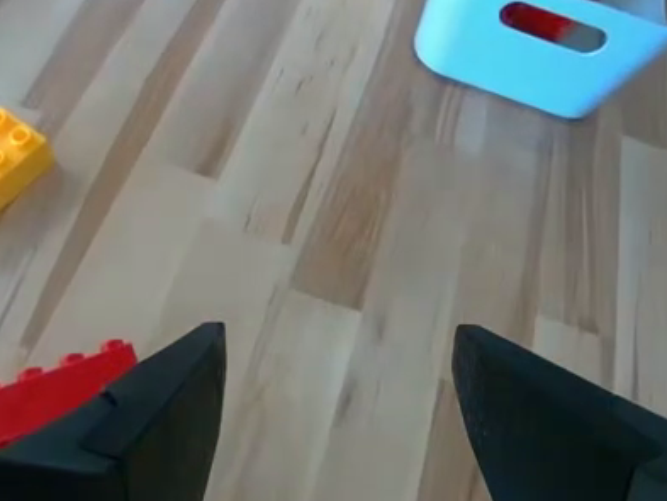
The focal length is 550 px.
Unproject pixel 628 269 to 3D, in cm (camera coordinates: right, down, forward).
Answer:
(16.3, 1.0, 31.4)

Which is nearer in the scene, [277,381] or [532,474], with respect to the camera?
[532,474]

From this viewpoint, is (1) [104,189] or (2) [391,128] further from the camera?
(2) [391,128]

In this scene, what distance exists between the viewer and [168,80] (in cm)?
30.6

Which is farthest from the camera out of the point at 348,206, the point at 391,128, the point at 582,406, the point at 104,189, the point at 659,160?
the point at 659,160

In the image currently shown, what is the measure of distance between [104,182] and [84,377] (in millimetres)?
110

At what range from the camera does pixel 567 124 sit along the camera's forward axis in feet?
1.161

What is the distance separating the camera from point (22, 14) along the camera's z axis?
30.6 centimetres

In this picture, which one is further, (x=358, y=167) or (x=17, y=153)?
(x=358, y=167)

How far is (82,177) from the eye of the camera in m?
0.269

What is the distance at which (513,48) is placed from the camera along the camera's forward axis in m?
0.316

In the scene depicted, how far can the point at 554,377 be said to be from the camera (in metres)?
0.084

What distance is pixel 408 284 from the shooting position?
28.1 cm

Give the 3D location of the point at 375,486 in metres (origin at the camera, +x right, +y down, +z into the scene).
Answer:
(0.018, 0.101, 0.235)

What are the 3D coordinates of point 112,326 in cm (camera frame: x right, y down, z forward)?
(-9.9, 3.4, 24.1)

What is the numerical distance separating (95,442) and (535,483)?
0.061 meters

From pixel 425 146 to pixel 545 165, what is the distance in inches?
2.95

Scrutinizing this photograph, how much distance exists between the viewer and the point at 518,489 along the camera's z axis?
86 mm

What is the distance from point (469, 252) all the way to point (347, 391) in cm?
10.2

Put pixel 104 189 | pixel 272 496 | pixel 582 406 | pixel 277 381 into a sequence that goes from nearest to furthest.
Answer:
1. pixel 582 406
2. pixel 272 496
3. pixel 277 381
4. pixel 104 189

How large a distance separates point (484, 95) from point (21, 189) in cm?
27.1

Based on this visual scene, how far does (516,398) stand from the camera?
0.281 ft
